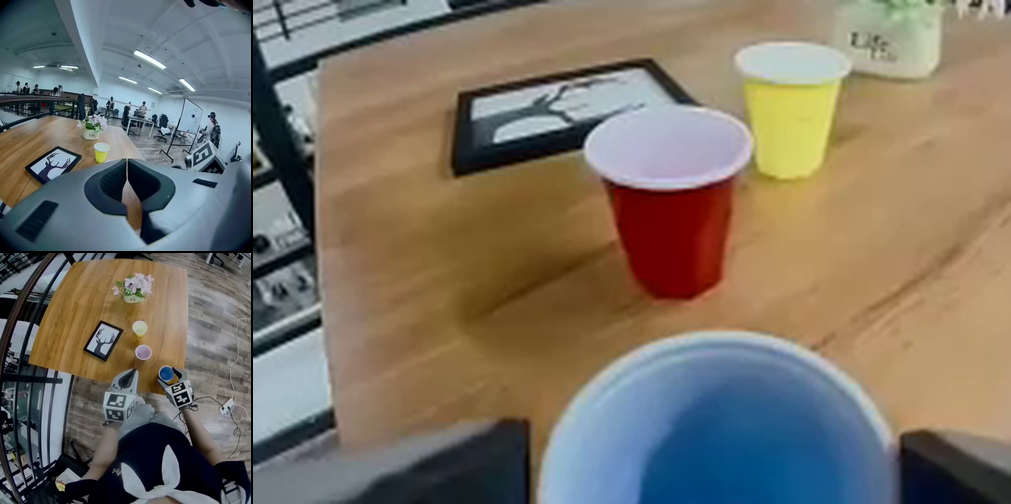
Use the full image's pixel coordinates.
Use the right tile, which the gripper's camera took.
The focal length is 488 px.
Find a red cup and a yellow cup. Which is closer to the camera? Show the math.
Red cup: pixel (671, 196), depth ≈ 19.2 cm
Yellow cup: pixel (791, 105), depth ≈ 29.3 cm
Comparison: 19.2 < 29.3
Closer to the camera: red cup
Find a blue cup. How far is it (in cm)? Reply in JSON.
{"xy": [719, 502], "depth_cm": 10.5}
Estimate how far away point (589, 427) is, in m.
0.094
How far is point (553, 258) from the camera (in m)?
0.266
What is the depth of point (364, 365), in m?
0.200
